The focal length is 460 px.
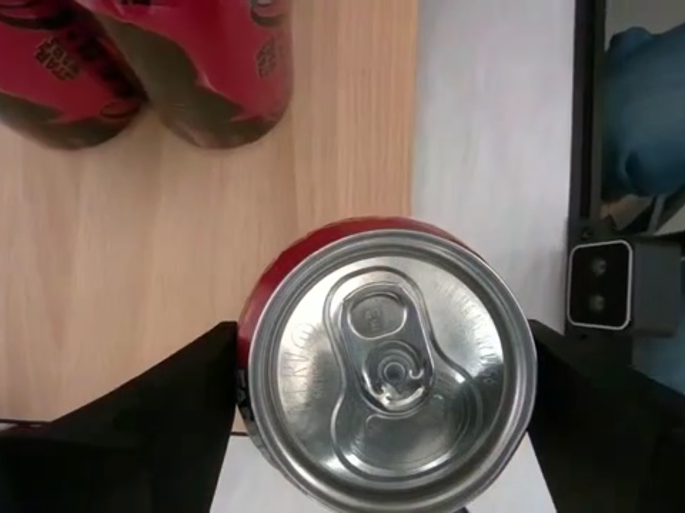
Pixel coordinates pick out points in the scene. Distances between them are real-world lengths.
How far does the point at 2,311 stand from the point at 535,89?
306mm

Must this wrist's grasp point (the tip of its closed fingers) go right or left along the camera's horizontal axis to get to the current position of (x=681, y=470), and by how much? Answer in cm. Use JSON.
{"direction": "right", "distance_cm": 3.6}

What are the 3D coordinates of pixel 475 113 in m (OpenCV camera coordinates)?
(0.078, -0.084, 0.275)

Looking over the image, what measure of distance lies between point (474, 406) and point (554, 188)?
221 millimetres

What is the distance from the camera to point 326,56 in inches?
8.64

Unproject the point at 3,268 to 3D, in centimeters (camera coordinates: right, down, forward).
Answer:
(-15.2, 0.5, 19.9)

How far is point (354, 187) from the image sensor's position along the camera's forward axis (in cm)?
21.6

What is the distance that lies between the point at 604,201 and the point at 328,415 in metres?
0.256

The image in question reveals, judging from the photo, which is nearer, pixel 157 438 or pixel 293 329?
pixel 157 438

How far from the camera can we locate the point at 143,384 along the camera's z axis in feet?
0.236

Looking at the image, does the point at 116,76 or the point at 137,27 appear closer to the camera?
the point at 137,27

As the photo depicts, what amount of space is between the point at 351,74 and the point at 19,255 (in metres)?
0.174

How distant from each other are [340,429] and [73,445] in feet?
0.174

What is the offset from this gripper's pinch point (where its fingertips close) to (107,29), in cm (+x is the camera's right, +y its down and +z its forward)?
(-6.9, -8.2, 1.3)

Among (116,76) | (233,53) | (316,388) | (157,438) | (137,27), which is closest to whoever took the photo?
(157,438)

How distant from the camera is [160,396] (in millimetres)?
67

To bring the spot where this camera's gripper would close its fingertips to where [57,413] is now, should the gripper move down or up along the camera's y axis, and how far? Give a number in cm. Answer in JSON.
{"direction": "down", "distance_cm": 4.9}

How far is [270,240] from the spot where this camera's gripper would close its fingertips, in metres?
0.111

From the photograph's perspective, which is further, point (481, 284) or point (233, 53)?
point (233, 53)

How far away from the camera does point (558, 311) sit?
271mm

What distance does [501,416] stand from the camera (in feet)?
0.296

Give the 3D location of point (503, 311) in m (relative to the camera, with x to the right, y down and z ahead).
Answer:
(0.032, 0.011, 0.094)

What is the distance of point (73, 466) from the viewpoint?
0.142 ft

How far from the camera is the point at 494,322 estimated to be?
0.307ft

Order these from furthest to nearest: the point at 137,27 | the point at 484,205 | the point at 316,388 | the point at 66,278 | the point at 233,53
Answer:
1. the point at 484,205
2. the point at 66,278
3. the point at 233,53
4. the point at 137,27
5. the point at 316,388

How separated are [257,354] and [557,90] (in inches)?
10.62

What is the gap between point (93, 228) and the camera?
205 millimetres
